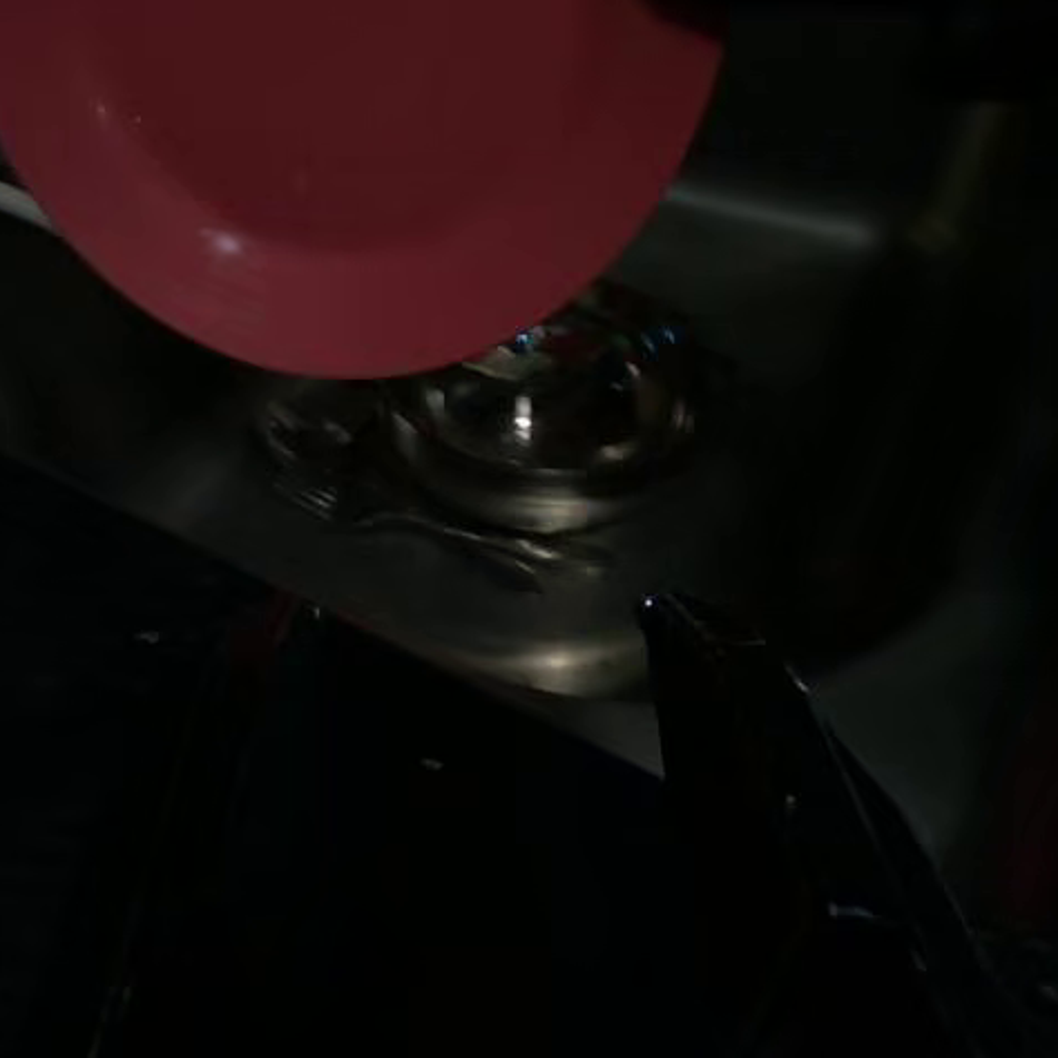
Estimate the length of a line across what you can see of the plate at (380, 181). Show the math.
Actual size: about 16.8 cm
Edge pixels: (25, 181), (668, 181)
Size in the image = 668 - 25 = 643 px
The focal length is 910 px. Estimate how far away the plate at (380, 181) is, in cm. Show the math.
Depth = focal length * actual size / size in the image = 910 * 16.8 / 643 = 23.8 cm
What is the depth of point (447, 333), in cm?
24.6
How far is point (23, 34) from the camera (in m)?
0.229
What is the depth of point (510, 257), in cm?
23.8
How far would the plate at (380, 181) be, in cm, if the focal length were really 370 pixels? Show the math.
Depth = focal length * actual size / size in the image = 370 * 16.8 / 643 = 9.7 cm
